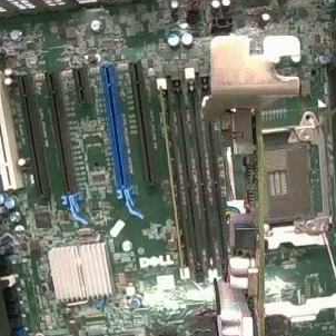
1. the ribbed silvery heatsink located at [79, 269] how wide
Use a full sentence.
The ribbed silvery heatsink located at [79, 269] is roughly 4.6 cm across.
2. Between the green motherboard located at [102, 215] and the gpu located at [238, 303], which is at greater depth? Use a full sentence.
Comparing the green motherboard located at [102, 215] with the gpu located at [238, 303], the object at greater depth is the green motherboard.
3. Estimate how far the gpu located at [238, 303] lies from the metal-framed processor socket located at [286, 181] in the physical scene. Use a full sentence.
The gpu located at [238, 303] lies at a distance from the metal-framed processor socket located at [286, 181] of about 18.6 cm.
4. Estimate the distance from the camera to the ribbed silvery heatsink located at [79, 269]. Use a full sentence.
Seen from the camera, the ribbed silvery heatsink located at [79, 269] lies at a depth of 33.5 cm.
